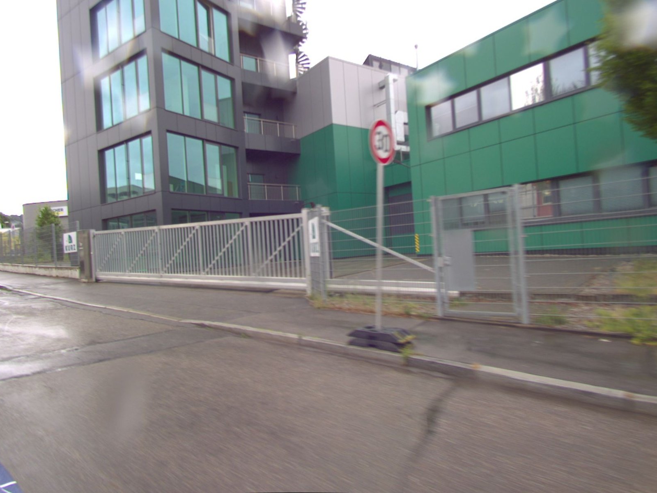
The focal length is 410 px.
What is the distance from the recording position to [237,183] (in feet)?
83.8

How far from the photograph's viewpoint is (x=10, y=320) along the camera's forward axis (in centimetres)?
865

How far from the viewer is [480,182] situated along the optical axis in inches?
647

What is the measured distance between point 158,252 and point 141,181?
899 cm

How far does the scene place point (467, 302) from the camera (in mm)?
8529

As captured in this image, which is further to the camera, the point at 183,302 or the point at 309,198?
the point at 309,198

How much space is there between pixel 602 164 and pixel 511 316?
9.31 metres

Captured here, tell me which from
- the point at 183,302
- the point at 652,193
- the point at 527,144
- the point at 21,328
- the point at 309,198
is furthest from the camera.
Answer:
the point at 309,198

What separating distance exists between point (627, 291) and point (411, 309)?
12.6ft

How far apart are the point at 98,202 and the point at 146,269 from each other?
38.6 feet

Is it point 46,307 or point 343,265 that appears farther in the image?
point 46,307

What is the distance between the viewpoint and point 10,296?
43.8ft

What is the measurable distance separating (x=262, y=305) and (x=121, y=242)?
8874 millimetres

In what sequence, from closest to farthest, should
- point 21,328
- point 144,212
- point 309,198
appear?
point 21,328
point 144,212
point 309,198

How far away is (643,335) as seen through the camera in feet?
18.6

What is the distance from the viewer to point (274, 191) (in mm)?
28986

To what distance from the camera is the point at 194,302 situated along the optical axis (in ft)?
33.7

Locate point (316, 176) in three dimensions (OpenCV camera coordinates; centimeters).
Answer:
(-85, -448, 2707)

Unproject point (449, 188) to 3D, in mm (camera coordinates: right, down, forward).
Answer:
(5013, -2371, 17541)

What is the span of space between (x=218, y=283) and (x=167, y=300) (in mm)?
1825

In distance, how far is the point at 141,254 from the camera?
581 inches

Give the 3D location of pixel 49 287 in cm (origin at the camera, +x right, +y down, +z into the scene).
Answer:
(-1109, 158, 1553)

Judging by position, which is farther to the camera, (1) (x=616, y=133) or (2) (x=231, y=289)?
(1) (x=616, y=133)
